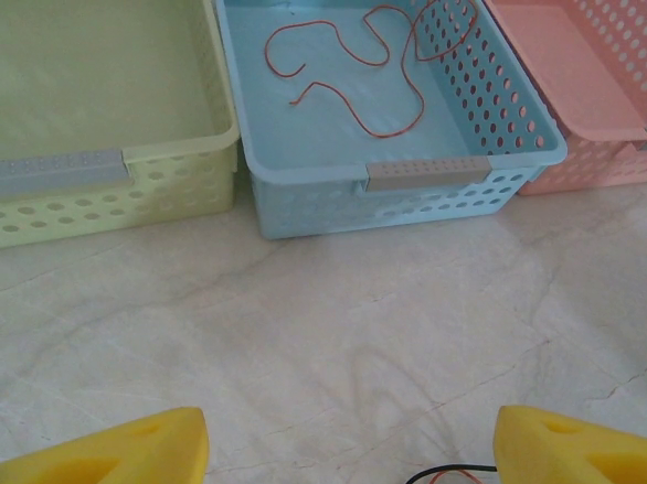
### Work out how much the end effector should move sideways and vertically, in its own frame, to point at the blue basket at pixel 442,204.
Right: 68 mm and down: 25 mm

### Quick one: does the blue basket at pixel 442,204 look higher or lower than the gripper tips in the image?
Higher

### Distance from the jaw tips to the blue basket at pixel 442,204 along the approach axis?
Around 232 mm

